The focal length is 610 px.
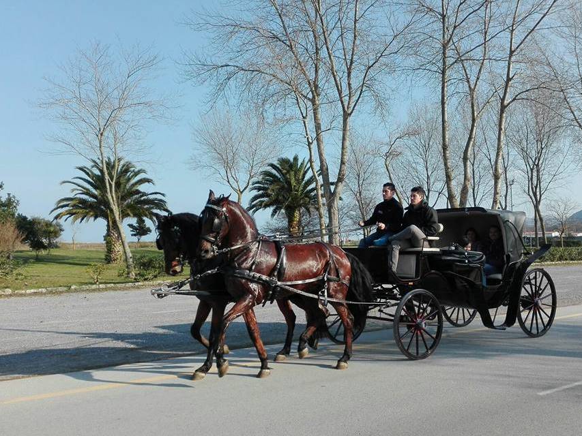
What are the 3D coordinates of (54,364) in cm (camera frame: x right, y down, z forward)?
(-315, 196, 823)

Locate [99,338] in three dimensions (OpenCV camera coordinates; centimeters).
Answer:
(-321, 204, 1037)

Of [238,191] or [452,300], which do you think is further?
[238,191]

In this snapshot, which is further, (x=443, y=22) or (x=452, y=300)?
(x=443, y=22)

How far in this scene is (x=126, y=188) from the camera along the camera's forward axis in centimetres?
4023

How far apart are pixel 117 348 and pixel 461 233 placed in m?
6.03

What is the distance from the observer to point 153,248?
60.1 meters

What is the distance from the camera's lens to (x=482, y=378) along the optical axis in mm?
7157

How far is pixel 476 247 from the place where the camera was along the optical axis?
33.6 feet

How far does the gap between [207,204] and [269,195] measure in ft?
114

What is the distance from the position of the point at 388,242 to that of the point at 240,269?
2792 mm

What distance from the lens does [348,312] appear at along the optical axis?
852 centimetres

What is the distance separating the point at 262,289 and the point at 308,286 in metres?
0.88

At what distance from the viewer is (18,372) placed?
7.77 meters

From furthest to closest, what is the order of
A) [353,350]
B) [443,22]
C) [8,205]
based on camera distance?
[8,205] → [443,22] → [353,350]

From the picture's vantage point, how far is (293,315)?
887 centimetres

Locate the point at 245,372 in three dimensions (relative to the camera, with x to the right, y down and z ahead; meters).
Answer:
(-0.56, 1.91, 7.53)

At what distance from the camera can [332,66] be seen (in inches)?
847

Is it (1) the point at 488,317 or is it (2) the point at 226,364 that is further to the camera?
(1) the point at 488,317

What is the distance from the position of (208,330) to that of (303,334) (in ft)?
10.3

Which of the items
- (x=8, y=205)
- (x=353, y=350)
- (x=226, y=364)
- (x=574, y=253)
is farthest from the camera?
(x=8, y=205)

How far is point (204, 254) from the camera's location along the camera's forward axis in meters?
7.10

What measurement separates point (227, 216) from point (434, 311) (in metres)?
3.47
